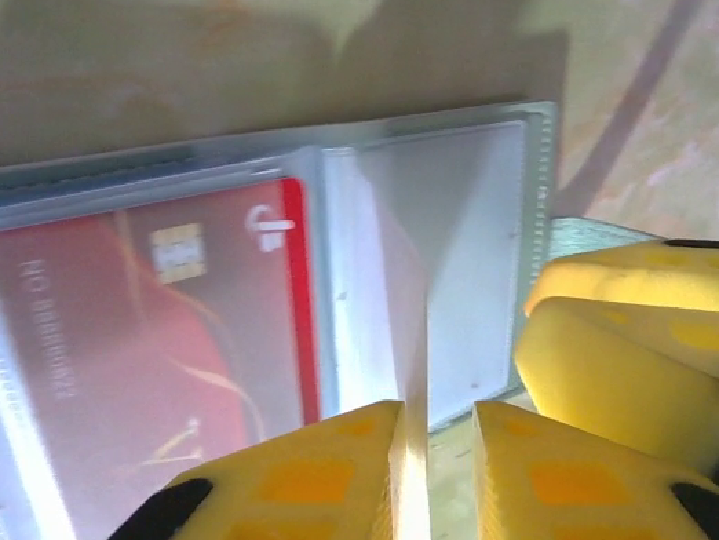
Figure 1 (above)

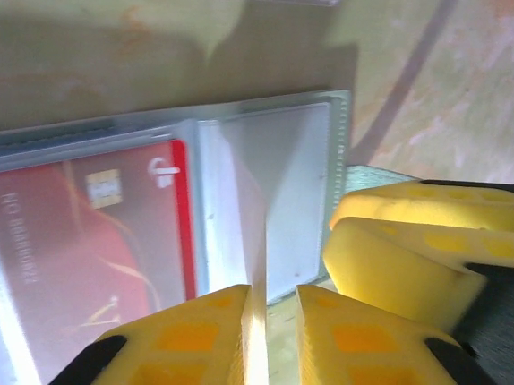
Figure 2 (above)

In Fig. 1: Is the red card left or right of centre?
left
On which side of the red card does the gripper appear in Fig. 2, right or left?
right
